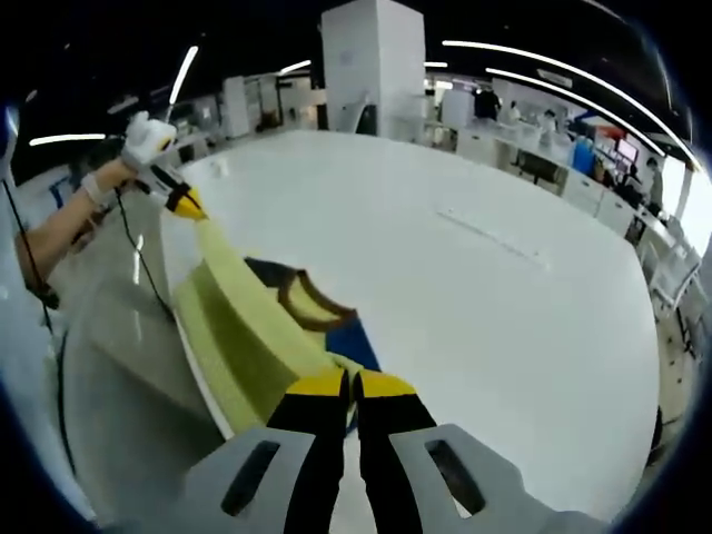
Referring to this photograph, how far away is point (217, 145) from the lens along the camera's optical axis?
13.748 feet

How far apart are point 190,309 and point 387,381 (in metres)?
0.36

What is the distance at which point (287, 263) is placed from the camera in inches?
16.04

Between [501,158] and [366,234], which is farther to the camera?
[501,158]

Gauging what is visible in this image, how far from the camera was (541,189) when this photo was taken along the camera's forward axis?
2.288 ft

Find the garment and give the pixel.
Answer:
[250,317]

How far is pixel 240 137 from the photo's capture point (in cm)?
447.0

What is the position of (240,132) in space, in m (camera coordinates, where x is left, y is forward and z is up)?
(2.555, 4.366, 3.126)

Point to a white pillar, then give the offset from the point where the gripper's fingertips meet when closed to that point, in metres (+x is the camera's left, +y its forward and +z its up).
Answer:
(374, 68), offset (-0.251, 1.889, 2.392)

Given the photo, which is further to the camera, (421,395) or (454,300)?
(454,300)

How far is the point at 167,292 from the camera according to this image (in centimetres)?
36.1

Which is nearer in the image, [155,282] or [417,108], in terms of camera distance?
[155,282]

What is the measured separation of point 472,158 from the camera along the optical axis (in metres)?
1.94

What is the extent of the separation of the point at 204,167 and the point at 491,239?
144.9 cm

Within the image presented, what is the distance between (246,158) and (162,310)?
104.0cm

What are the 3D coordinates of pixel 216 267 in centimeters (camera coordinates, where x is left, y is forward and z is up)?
(15.9, 24.6, 0.1)

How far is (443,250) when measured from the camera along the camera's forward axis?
41.6 centimetres

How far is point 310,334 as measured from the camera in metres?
0.29

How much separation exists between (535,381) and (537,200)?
27.04 inches
